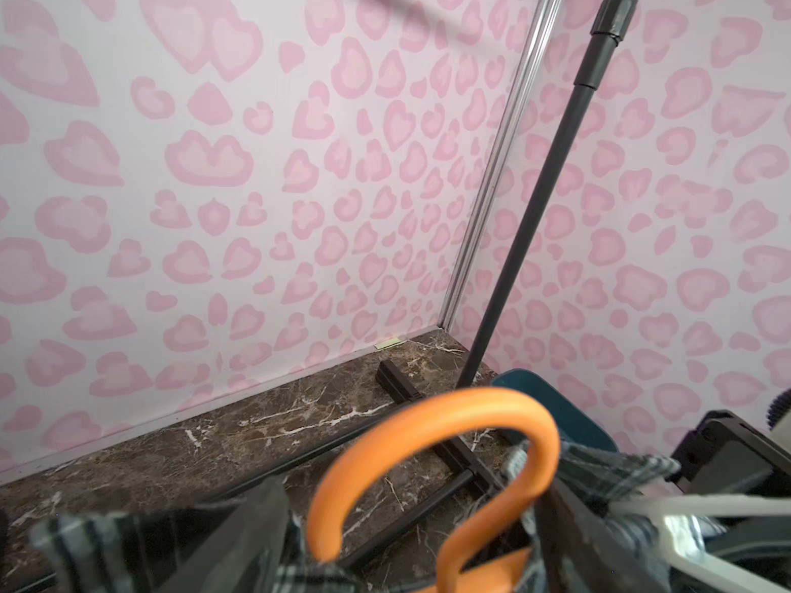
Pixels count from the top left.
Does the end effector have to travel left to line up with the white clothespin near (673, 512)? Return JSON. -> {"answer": false}
